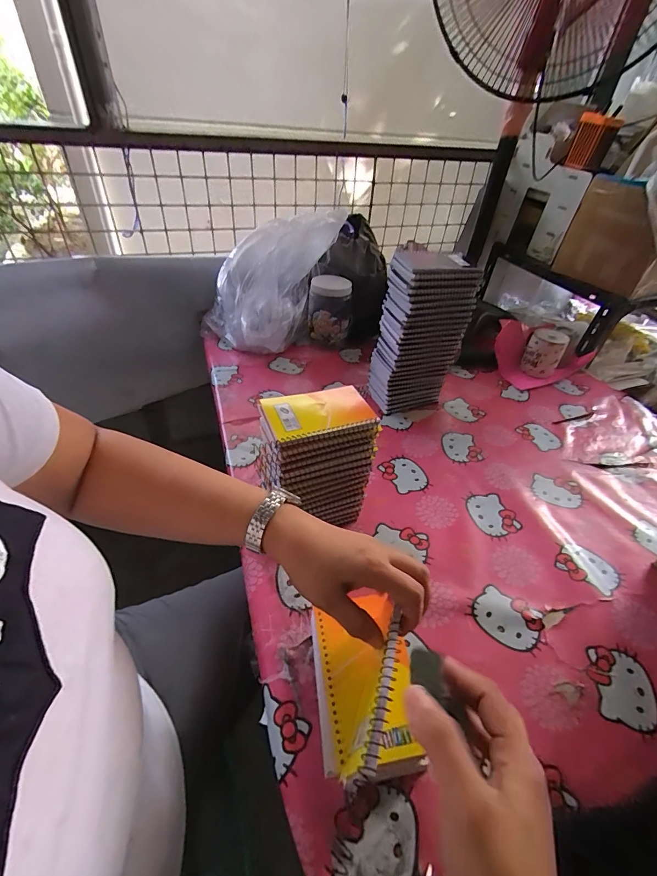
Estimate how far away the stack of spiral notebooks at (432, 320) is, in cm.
74.1
